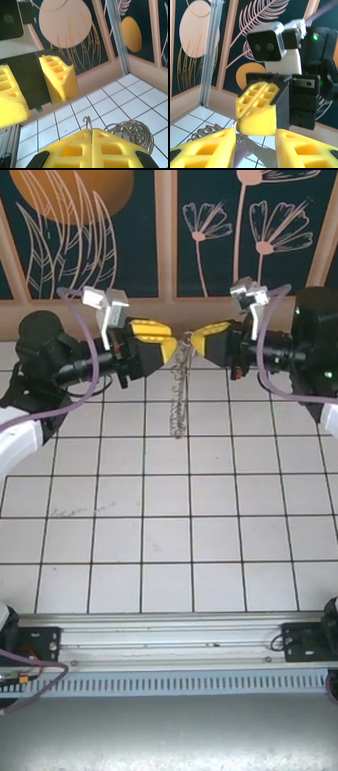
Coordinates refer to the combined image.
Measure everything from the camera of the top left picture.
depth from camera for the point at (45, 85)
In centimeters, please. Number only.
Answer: 18.0
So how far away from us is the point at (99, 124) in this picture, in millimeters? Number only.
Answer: 586
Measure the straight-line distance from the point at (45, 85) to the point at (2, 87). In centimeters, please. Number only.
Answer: 7.0
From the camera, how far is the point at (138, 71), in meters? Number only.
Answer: 0.778
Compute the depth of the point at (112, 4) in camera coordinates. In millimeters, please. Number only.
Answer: 678
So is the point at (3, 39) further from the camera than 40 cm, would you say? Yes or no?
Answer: no
